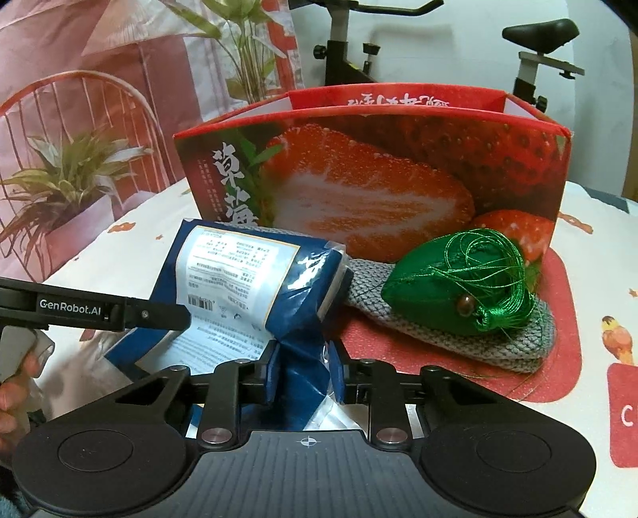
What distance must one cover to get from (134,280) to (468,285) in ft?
1.03

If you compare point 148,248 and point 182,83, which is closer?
point 148,248

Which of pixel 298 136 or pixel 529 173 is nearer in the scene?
pixel 529 173

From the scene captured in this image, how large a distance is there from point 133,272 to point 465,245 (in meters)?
0.33

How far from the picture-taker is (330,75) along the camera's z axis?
2.612 feet

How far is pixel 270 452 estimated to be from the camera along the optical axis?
0.184ft

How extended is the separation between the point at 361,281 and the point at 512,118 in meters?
0.14

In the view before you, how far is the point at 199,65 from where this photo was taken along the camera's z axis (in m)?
0.48

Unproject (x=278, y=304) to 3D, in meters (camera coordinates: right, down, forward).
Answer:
(-0.015, 0.015, 0.161)

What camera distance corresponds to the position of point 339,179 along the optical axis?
19.0cm

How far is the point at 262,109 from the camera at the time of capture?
328mm

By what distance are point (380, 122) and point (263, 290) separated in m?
0.12

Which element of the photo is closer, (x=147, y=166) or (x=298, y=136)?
(x=298, y=136)

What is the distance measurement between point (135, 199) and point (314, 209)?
1.403 feet

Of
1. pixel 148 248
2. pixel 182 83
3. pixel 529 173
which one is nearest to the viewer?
pixel 529 173

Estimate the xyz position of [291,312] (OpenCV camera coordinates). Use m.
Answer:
(-0.008, 0.019, 0.158)

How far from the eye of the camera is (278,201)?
225 millimetres

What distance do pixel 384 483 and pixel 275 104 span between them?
41.1cm

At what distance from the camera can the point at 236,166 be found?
22.0 centimetres

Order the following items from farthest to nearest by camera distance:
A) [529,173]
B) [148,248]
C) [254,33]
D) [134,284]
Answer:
1. [254,33]
2. [148,248]
3. [134,284]
4. [529,173]

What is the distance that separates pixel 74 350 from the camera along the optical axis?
0.22 metres

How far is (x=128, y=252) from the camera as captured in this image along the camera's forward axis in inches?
13.62

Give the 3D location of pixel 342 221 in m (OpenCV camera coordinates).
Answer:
(0.026, -0.040, 0.210)
